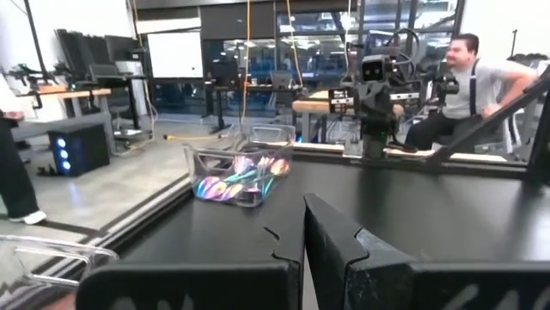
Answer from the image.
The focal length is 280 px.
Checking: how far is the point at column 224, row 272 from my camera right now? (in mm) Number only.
35
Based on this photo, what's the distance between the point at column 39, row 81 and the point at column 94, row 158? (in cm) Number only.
111.4
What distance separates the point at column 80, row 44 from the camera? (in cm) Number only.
347.5
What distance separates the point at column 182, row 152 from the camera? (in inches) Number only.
139.8
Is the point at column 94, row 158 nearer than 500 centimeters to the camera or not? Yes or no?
yes
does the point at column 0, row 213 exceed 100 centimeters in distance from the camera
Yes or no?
yes
